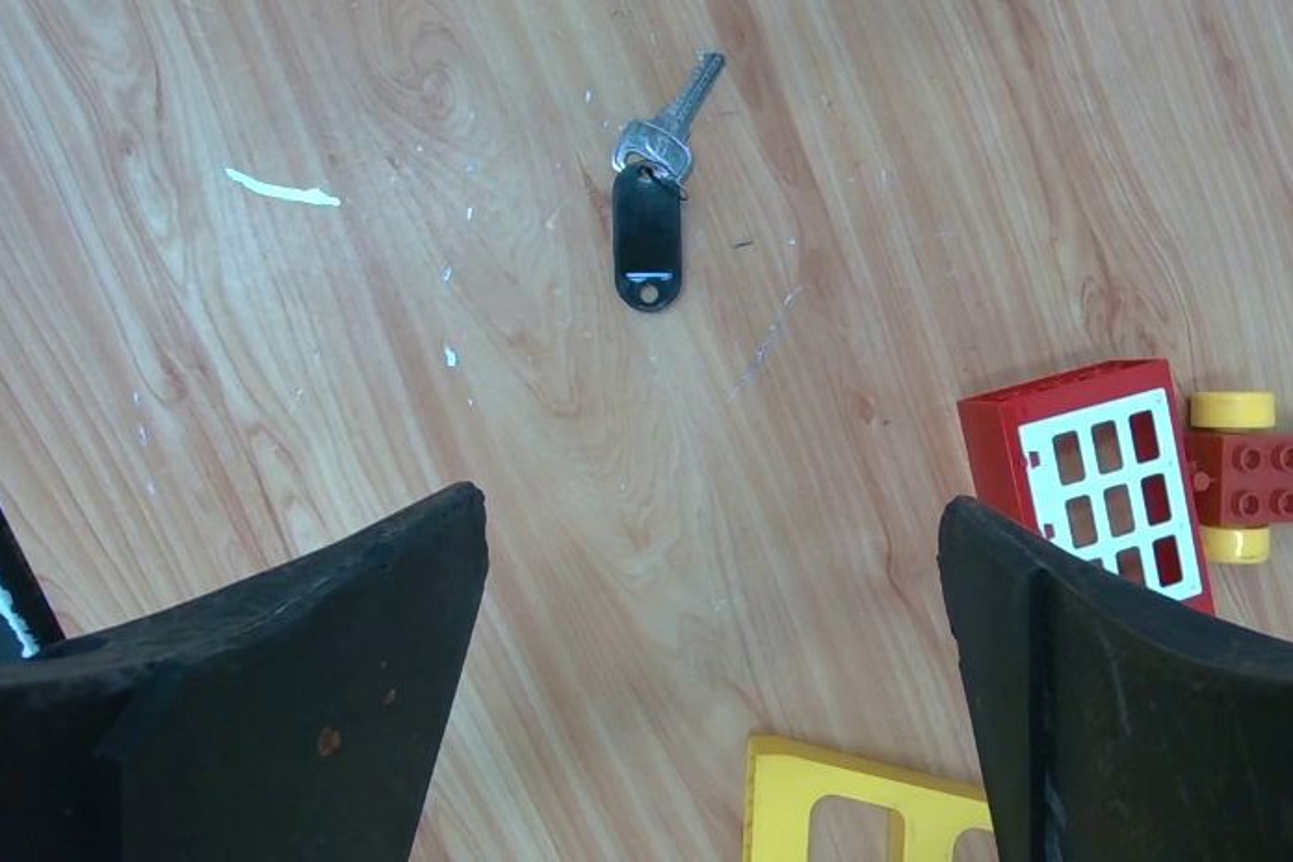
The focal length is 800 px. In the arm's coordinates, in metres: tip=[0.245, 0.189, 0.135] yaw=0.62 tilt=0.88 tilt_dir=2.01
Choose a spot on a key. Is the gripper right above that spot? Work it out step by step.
Key: pixel (649, 238)
Spot straight below the gripper: (652, 459)
Gap right in the image ≈ -0.001 m
Gap up in the image ≈ 0.073 m
Image right, in the arm's axes = (cos(yaw), sin(yaw)) = (cos(0.62), sin(0.62)) = (0.814, 0.581)
Image up, in the arm's axes = (-sin(yaw), cos(yaw)) = (-0.581, 0.814)
Move = gap right * image right + gap up * image up = -0.001 * (0.814, 0.581) + 0.073 * (-0.581, 0.814) = (-0.043, 0.059) m
Target = tip + move = (0.245, 0.189) + (-0.043, 0.059) = (0.202, 0.248) m
Distance to move = sqrt((-0.043)^2 + 0.059^2) = 0.073 m
Lined up (within 0.02 m)? 0.073 >= 0.02, so no
